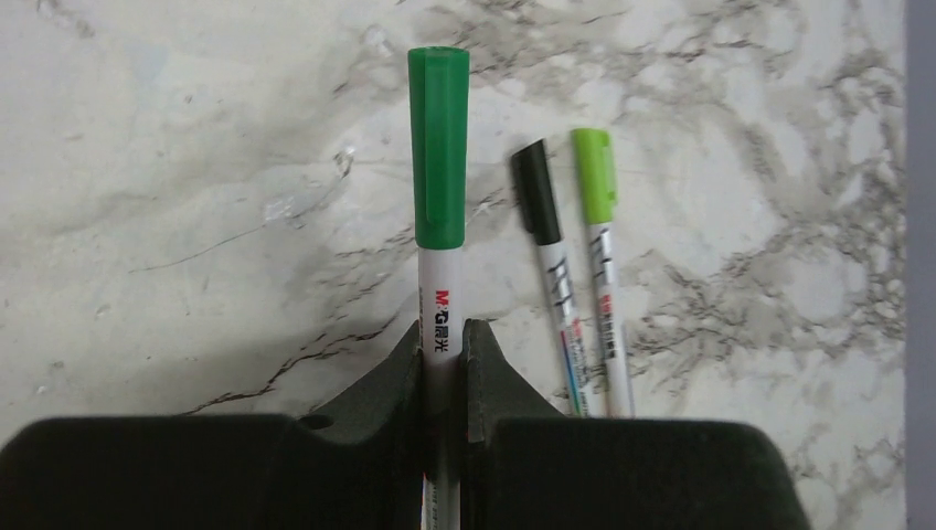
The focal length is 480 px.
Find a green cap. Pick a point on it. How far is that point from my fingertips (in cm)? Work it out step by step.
Where the fingertips would meet: pixel (449, 330), depth ≈ 14.9 cm
Green cap: pixel (437, 63), depth ≈ 9.0 cm
Forward = object depth - fingertip depth = 9.0 - 14.9 = -5.9 cm
Right of the fingertips ≈ 0.1 cm
Down from the fingertips ≈ -5.8 cm
Straight-line distance = √(forward² + right² + down²) = √((-5.9)² + 0.1² + (-5.8)²) = 8.3 cm
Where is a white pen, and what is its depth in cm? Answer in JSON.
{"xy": [589, 138], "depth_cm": 20.5}
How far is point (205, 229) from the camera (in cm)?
14.2
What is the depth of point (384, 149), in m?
0.169
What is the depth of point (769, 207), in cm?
29.0
